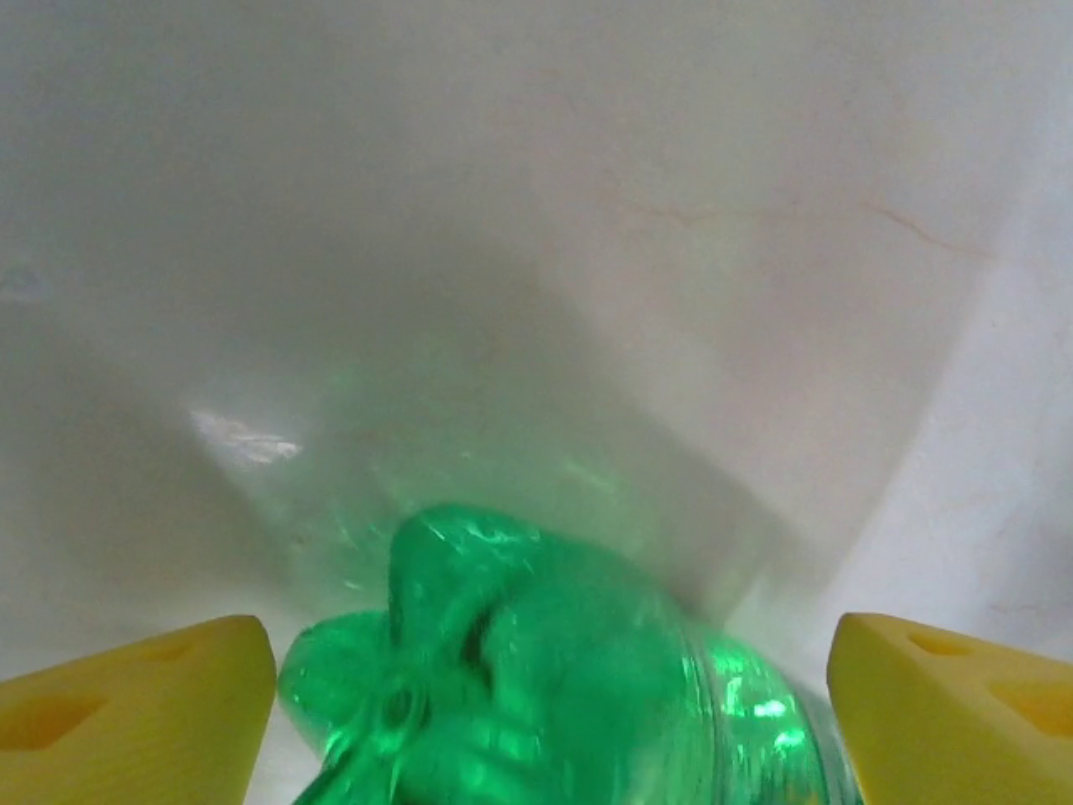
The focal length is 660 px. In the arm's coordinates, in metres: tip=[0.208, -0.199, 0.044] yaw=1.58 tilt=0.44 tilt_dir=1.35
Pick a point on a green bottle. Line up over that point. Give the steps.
Green bottle: at (527, 671)
Where the gripper would land: (548, 647)
Offset right in the image ≈ -0.004 m
Offset up in the image ≈ 0.000 m
Image right, in the arm's axes = (cos(yaw), sin(yaw)) = (cos(1.58), sin(1.58)) = (-0.009, 1.000)
Image up, in the arm's axes = (-sin(yaw), cos(yaw)) = (-1.000, -0.009)
Move = offset right · image right + offset up · image up = -0.004 · (-0.009, 1.000) + 0.000 · (-1.000, -0.009) = (0.000, -0.004) m
Target = tip + move = (0.208, -0.199) + (0.000, -0.004) = (0.208, -0.203) m
Distance to move = √(0.000² + (-0.004)²) = 0.004 m
Lined up before the move (within 0.02 m)? 0.004 < 0.02, so yes
